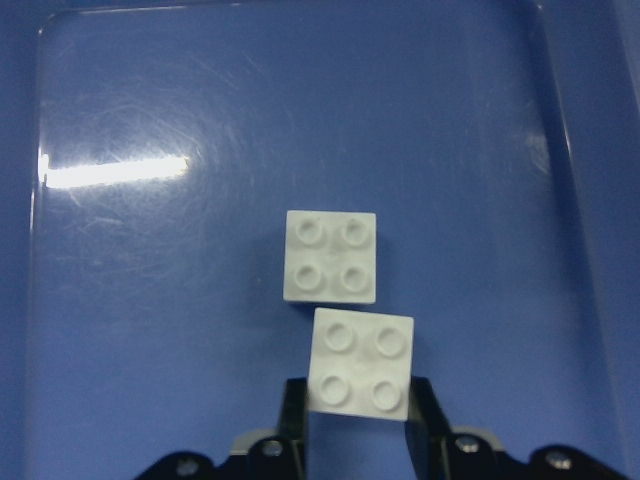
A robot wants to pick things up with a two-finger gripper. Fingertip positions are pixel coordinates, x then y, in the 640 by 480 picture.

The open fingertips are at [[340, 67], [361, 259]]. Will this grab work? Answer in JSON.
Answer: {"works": false, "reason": "finger_hits_object"}

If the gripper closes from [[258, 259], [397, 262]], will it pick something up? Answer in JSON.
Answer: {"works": true}

